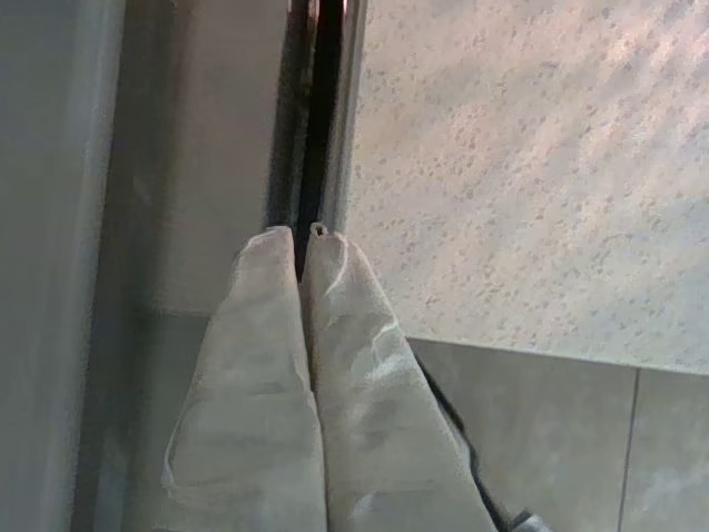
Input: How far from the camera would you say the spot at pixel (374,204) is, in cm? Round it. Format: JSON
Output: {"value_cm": 40}
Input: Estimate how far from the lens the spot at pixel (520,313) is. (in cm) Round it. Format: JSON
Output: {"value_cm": 39}
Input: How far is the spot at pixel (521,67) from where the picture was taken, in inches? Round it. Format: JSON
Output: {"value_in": 16}
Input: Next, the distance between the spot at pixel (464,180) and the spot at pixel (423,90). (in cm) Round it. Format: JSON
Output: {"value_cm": 5}
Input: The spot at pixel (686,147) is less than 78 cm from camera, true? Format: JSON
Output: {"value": true}
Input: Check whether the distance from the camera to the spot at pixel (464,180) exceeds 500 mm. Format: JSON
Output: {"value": false}
